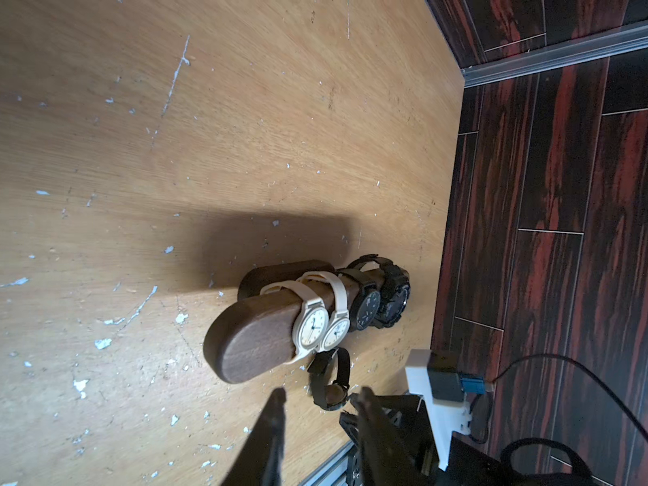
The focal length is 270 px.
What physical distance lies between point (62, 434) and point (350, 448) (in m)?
0.210

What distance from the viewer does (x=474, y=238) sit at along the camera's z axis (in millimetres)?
698

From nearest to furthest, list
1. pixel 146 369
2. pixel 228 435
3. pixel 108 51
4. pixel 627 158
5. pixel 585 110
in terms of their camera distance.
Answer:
pixel 108 51, pixel 146 369, pixel 228 435, pixel 627 158, pixel 585 110

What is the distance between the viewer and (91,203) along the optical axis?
0.165 m

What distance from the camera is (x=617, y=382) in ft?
1.758

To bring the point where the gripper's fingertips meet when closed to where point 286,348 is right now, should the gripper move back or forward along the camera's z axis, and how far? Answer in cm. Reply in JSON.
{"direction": "forward", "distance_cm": 10.2}

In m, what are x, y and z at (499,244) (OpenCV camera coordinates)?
(0.418, 0.005, 0.666)

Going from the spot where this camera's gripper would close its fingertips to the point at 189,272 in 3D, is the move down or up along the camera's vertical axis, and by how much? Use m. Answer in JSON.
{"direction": "up", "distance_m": 0.029}

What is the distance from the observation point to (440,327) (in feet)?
2.420

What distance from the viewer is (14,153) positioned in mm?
139

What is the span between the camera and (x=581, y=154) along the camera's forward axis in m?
0.584

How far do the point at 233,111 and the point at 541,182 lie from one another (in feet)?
2.244

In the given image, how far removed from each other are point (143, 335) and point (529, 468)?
2.713 feet

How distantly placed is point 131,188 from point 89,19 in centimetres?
9.1

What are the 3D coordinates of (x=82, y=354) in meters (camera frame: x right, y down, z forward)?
(-0.155, 0.067, 0.169)

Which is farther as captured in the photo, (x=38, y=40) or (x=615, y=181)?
(x=615, y=181)

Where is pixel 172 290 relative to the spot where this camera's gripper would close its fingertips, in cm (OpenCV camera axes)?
(-11.5, -1.7, 11.3)

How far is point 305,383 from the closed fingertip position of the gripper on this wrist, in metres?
0.279

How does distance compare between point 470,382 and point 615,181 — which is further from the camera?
point 615,181

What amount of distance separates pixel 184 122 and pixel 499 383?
2.601 ft

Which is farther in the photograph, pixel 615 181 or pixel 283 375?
pixel 615 181

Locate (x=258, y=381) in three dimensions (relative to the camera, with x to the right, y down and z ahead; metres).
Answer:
(-0.069, 0.138, 0.285)

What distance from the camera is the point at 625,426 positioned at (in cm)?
52.6

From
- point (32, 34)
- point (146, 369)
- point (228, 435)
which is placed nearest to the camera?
point (32, 34)

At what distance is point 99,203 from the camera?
0.167 meters

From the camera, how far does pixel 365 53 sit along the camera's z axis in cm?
36.4

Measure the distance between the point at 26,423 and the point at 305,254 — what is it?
0.241m
